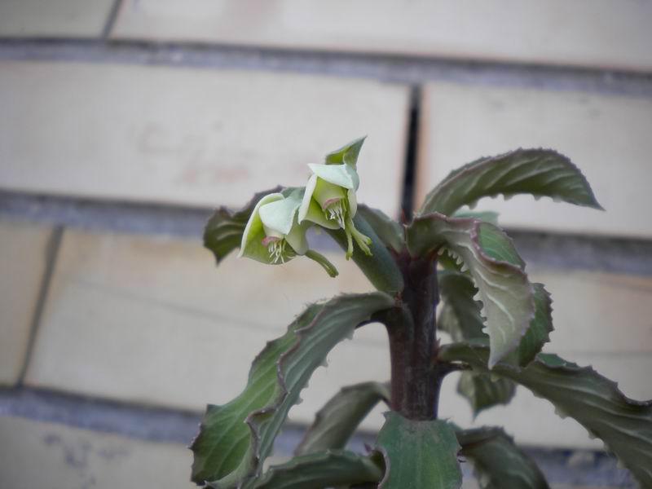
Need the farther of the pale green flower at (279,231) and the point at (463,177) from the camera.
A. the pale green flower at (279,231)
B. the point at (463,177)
B. the point at (463,177)
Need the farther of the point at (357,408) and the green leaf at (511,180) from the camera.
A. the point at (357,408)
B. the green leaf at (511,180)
A. the point at (357,408)
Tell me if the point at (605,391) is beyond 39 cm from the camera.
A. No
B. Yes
A. No
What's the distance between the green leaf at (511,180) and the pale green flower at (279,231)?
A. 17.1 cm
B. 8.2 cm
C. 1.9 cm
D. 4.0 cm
B. 8.2 cm
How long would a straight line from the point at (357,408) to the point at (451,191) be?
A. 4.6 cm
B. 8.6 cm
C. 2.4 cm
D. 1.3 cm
B. 8.6 cm
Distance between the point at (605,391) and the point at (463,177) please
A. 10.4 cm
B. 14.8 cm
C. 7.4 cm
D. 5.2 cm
C. 7.4 cm
